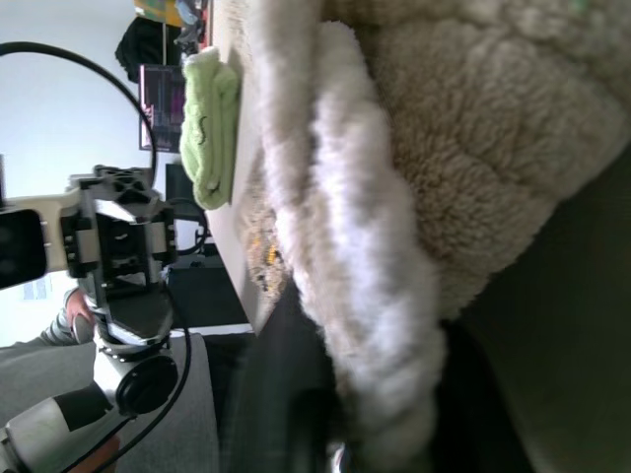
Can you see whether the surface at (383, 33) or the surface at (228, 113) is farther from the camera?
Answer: The surface at (228, 113) is the farther one.
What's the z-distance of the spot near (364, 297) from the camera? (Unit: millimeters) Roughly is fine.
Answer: The depth is 56 mm.
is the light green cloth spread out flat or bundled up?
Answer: bundled up
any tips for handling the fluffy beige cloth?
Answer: grip a thick fold, lift slowly
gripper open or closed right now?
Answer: looks closed, pinching fluffy fabric
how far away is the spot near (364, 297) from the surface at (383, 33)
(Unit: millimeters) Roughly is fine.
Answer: Around 45 mm, point to point.
